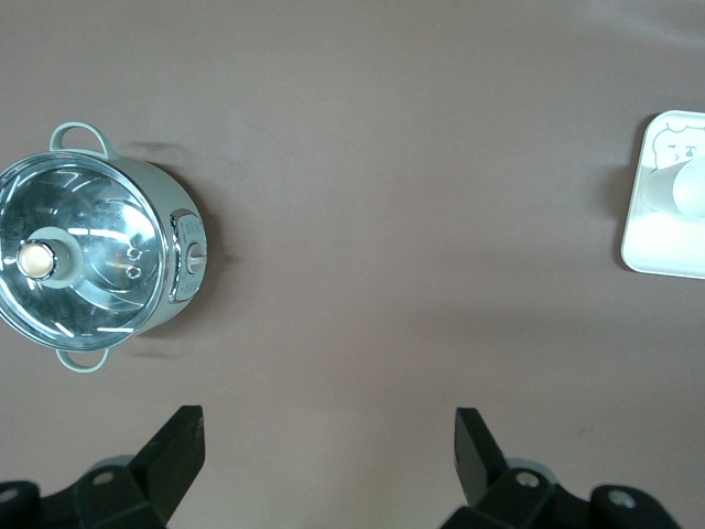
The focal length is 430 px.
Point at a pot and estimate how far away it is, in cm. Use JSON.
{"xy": [104, 236], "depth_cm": 56.5}
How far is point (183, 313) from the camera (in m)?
0.655
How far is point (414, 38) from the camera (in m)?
0.579
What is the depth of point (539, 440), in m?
0.655
